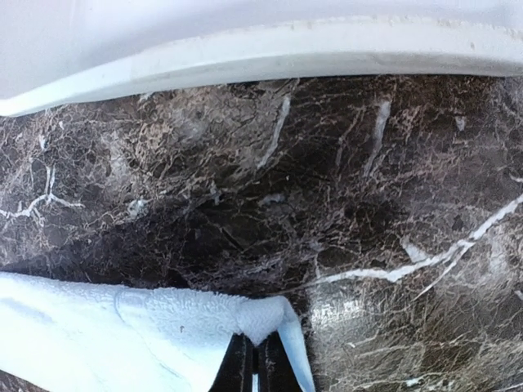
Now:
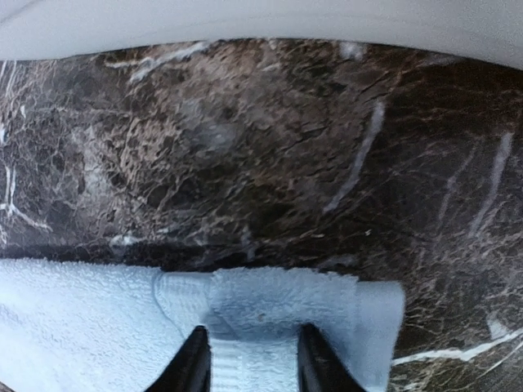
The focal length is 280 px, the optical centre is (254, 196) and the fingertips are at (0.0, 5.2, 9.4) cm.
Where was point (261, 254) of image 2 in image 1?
[223, 199]
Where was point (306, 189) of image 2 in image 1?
[246, 154]
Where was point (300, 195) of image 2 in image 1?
[243, 158]
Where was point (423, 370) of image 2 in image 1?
[356, 288]
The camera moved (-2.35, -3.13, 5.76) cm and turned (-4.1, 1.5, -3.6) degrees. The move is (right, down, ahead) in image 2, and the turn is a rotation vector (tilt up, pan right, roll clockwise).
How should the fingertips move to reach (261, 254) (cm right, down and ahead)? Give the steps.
In image 1: (223, 199)
Lens distortion: small
With the camera's turn undone = (223, 199) rotated by (4.1, -1.5, 3.6) degrees = (216, 177)
Disparity in y = 177 - 254 = -77 px
Pixels from centre = 177 - 196 = -19 px
Depth = (focal length * move down - pixels from centre * move ahead) / disparity = (280 * (-3.13) - (-19) * 5.76) / (-77) = (-876.4 - (-109.44)) / (-77) = -766.96 / (-77) = 10.0 cm
Right of the camera = (x - centre x) * depth / focal length = (261 - 254) * 10.0 / 280 = 0.2 cm
Down from the camera = (y - centre y) * depth / focal length = (254 - 196) * 10.0 / 280 = 2.1 cm
From the fingertips = (right, down, depth) - fingertips = (0.2, 2.1, 10.0) - (0.0, 5.2, 9.4) = (0.2, -3.1, 0.6) cm
Between the fingers? no
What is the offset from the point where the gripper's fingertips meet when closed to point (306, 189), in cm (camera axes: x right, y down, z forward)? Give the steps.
In image 1: (246, 154)
Lens distortion: small
With the camera's turn undone = (246, 154) rotated by (4.1, -1.5, 3.6) degrees = (242, 133)
Disparity in x = 242 - 306 = -64 px
Pixels from centre = 242 - 254 = -12 px
Depth = (focal length * move right - pixels from centre * move ahead) / disparity = (280 * (-2.35) - (-12) * 5.76) / (-64) = (-658 - (-69.12)) / (-64) = -588.88 / (-64) = 9.2 cm
Right of the camera = (x - centre x) * depth / focal length = (306 - 254) * 9.2 / 280 = 1.7 cm
Down from the camera = (y - centre y) * depth / focal length = (189 - 196) * 9.2 / 280 = -0.2 cm
From the fingertips = (right, down, depth) - fingertips = (1.7, -0.2, 9.2) - (0.0, 5.2, 9.4) = (1.7, -5.4, -0.2) cm
Between the fingers? no
